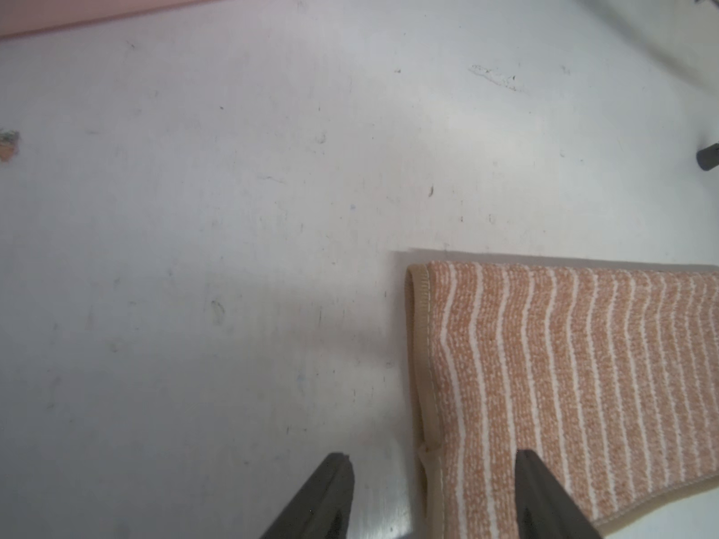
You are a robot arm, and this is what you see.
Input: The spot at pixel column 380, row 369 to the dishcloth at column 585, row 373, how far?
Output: about 0.108 m
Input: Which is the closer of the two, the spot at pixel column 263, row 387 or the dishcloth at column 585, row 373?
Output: the spot at pixel column 263, row 387
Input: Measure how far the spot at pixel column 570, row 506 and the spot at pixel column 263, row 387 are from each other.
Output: about 0.100 m
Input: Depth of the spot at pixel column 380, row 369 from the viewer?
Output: about 0.125 m
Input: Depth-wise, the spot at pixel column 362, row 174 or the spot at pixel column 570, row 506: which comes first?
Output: the spot at pixel column 570, row 506
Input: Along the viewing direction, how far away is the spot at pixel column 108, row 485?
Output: about 0.103 m
